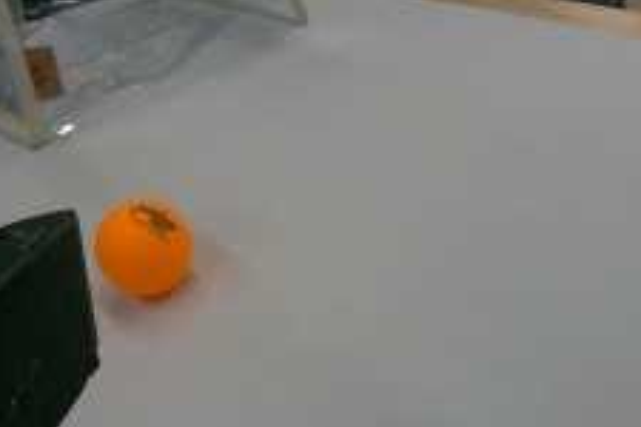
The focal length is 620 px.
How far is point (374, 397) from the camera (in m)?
0.214
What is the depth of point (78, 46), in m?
0.530
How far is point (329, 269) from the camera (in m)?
0.269
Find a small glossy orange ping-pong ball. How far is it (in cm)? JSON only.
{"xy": [143, 240], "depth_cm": 24.5}
